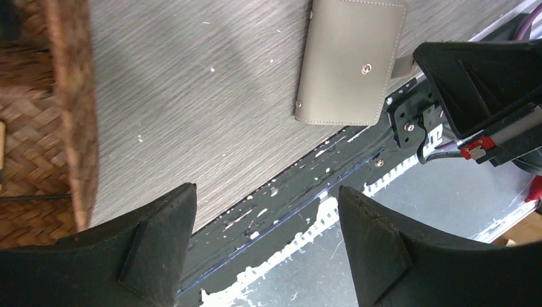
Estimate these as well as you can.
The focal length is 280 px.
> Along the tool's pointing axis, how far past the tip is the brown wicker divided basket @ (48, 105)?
Approximately 5.8 cm.
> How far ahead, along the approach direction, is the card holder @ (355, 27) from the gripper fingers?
Approximately 13.0 cm.
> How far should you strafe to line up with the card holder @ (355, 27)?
Right by 6.8 cm.
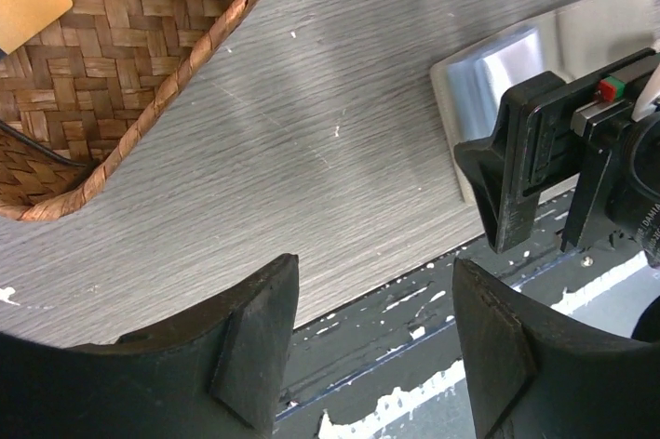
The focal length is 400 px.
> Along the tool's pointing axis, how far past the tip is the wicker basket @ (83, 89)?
Approximately 7.8 cm.
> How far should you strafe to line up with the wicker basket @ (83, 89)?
Left by 13.2 cm.
